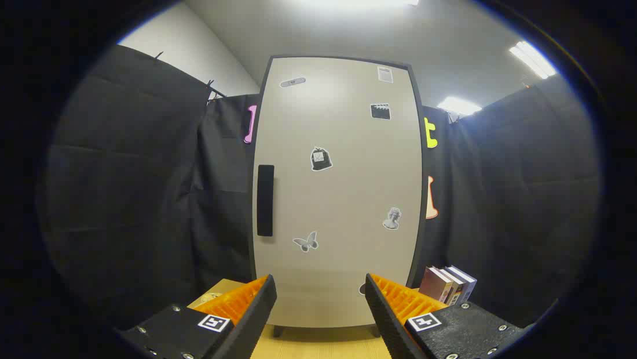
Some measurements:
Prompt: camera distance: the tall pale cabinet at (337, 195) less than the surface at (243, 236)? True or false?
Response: True

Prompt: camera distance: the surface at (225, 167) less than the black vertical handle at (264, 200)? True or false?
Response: False

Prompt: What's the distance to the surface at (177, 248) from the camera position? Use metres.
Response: About 0.936 metres

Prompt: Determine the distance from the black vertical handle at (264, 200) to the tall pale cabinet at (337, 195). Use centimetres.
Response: About 14.4 centimetres

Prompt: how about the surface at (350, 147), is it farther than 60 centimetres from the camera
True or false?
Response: False

